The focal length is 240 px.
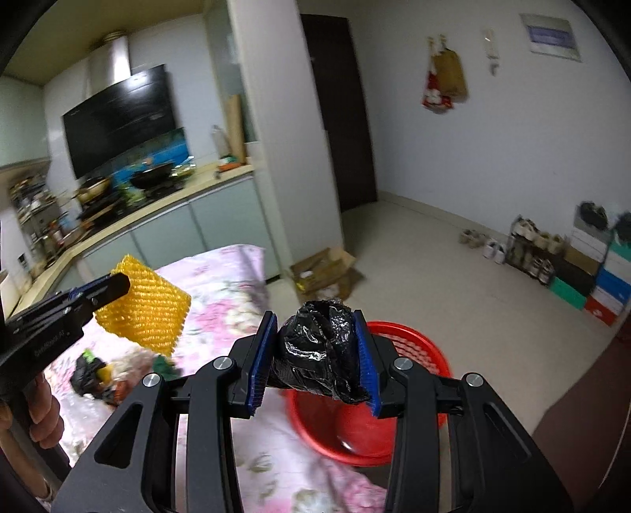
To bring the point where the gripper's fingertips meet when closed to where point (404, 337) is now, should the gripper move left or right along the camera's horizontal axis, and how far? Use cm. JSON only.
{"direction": "right", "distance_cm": 12.8}

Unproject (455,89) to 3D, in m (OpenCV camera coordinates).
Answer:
(0.945, -1.127, 1.109)

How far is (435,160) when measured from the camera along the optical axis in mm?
1703

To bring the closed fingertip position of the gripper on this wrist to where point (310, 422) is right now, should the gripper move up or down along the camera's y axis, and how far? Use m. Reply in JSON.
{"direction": "down", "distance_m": 0.172}

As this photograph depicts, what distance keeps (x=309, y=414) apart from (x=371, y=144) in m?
2.440

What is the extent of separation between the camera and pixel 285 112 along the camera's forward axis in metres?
0.930

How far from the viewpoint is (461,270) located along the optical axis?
1.329m

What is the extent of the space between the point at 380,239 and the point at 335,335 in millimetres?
1804

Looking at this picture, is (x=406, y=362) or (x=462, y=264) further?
(x=462, y=264)

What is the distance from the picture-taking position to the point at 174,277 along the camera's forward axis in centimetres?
52.9

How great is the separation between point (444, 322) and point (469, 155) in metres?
1.236

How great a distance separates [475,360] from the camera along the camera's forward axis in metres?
0.834

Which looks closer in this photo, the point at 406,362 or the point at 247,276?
the point at 406,362

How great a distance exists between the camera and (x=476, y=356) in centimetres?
84.9

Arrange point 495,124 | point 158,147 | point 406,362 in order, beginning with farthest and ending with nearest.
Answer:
1. point 158,147
2. point 495,124
3. point 406,362

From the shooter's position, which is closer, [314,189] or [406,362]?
[406,362]

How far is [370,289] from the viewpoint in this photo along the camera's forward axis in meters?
1.376

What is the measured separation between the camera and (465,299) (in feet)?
3.725

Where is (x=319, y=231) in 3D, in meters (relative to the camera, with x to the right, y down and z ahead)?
(0.032, -0.145, 1.277)

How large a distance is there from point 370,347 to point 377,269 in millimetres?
1485

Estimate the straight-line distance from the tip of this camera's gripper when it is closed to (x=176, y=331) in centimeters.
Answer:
10.6

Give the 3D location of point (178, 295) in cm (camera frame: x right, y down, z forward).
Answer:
(-10.1, 2.7, 16.0)

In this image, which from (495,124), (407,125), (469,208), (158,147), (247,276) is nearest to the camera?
(247,276)

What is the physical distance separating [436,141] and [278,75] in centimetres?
138.2

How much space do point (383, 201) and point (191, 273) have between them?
2.281 meters

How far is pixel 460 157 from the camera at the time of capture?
148.7cm

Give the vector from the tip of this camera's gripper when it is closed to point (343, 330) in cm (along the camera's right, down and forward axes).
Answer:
(1.2, -0.5, -2.7)
